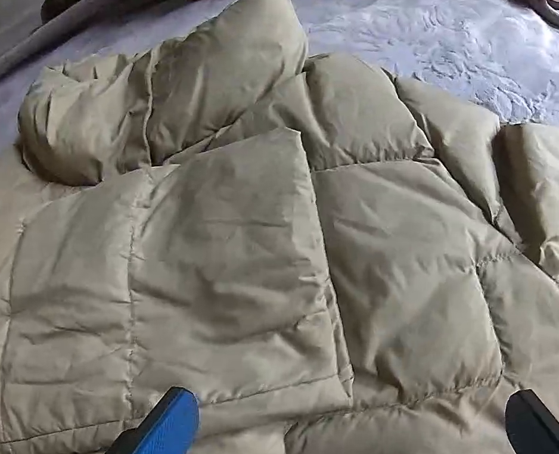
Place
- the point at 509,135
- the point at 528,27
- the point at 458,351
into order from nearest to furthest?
1. the point at 458,351
2. the point at 509,135
3. the point at 528,27

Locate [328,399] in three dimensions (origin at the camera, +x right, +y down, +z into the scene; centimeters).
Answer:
(1.7, 6.5, 12.9)

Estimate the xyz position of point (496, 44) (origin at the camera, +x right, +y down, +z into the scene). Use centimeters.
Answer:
(19.4, -18.7, 28.2)

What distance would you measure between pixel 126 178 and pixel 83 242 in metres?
0.042

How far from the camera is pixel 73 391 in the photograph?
141mm

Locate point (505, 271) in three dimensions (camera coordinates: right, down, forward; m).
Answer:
(0.101, 0.018, 0.144)

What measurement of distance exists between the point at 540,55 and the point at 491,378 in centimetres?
32.8

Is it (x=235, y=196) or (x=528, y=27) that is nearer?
(x=235, y=196)

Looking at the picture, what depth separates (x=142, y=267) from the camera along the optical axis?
0.162 meters

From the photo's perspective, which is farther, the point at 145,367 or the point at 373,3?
the point at 373,3

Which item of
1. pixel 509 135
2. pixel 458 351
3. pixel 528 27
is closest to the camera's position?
pixel 458 351

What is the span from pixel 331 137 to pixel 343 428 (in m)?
0.140

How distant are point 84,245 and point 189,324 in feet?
0.257

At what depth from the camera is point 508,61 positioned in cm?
27.0

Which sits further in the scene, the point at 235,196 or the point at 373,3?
the point at 373,3

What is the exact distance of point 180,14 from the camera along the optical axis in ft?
1.288

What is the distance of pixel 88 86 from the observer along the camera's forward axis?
225 millimetres

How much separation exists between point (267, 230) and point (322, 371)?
0.064 meters

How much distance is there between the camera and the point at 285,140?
186 mm

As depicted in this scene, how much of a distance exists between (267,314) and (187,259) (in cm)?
4.5

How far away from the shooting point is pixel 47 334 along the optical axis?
0.517 feet

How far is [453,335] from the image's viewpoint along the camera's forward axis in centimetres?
13.2

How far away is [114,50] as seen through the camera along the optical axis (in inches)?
14.41
